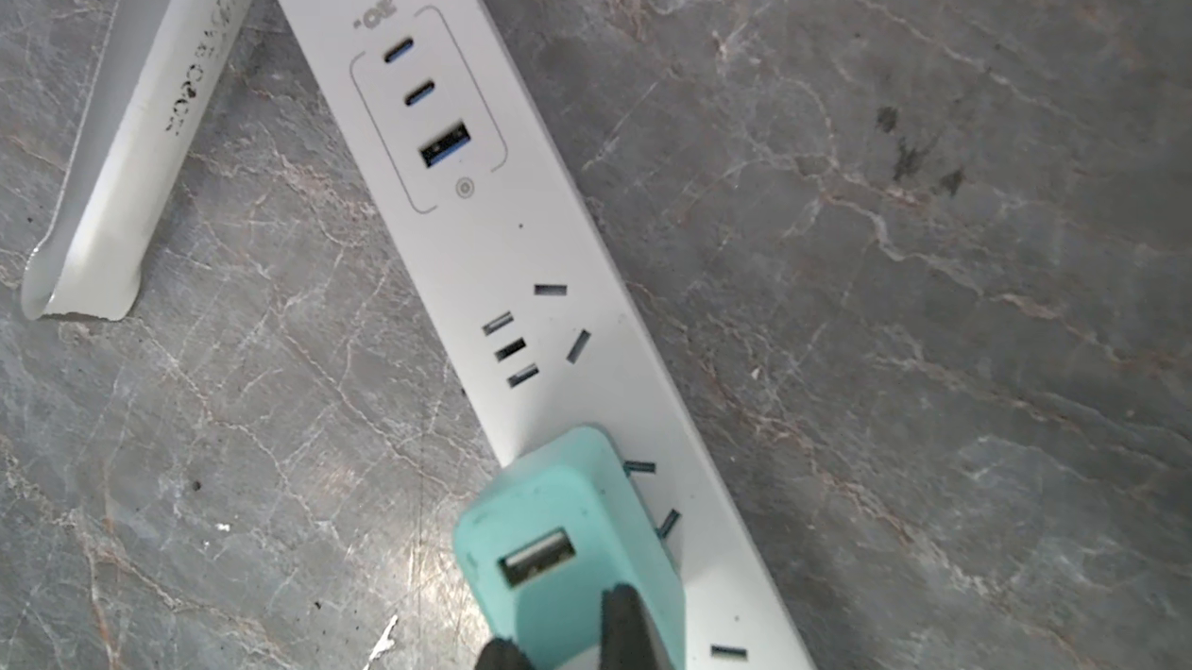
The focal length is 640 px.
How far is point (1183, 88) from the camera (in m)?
0.147
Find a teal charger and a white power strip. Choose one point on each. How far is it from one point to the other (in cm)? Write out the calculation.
Teal charger: at (553, 535), depth ~ 9.5 cm
White power strip: at (547, 343), depth ~ 13.7 cm
Offset across the image ~ 2.7 cm
Depth offset = 13.7 - 9.5 = 4.2 cm
Distance = sqrt(offset across the image**2 + depth offset**2) = sqrt(2.7**2 + 4.2**2) = 5.0 cm
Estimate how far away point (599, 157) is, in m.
0.164
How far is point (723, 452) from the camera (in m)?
0.157
